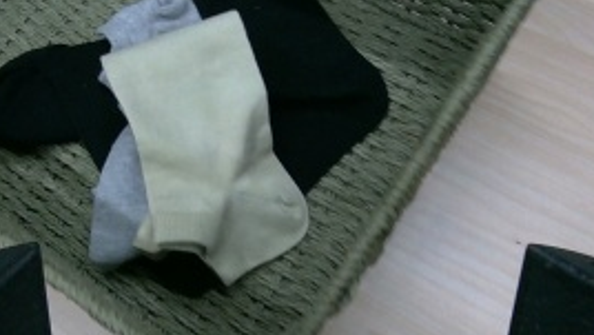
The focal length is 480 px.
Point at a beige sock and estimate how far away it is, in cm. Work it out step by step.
Location: (229, 211)
Opposite edges: (155, 37), (239, 276)
Size in the image = sqrt((239 - 155)^2 + (276 - 37)^2) = 253 px
Real size: about 13.6 cm
Distance = focal length * real size / size in the image = 480 * 13.6 / 253 = 25.8 cm
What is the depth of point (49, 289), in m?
0.288
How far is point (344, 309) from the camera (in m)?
0.266
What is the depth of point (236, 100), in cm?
25.6
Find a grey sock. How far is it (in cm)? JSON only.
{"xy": [162, 12], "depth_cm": 31.1}
